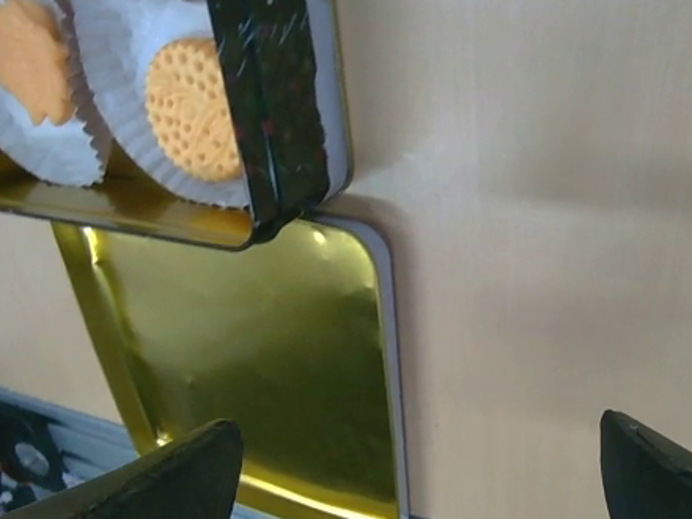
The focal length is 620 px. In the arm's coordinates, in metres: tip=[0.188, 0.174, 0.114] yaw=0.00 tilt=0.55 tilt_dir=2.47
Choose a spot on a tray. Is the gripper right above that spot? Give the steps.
Tray: at (271, 337)
Where the gripper would land: (535, 285)
Gap right in the image: about -0.121 m
Gap up in the image: about -0.048 m
Image right, in the arm's axes = (cos(yaw), sin(yaw)) = (cos(0.00), sin(0.00)) = (1.000, 0.000)
Image up, in the arm's axes = (-sin(yaw), cos(yaw)) = (0.000, 1.000)
Move = gap right * image right + gap up * image up = -0.121 * (1.000, 0.000) + (-0.048) * (0.000, 1.000) = (-0.121, -0.048) m
Goal = tip + move = (0.188, 0.174) + (-0.121, -0.048) = (0.067, 0.126) m
Distance to move = sqrt((-0.121)^2 + (-0.048)^2) = 0.130 m
Lined up (within 0.02 m)? 0.130 >= 0.02, so no
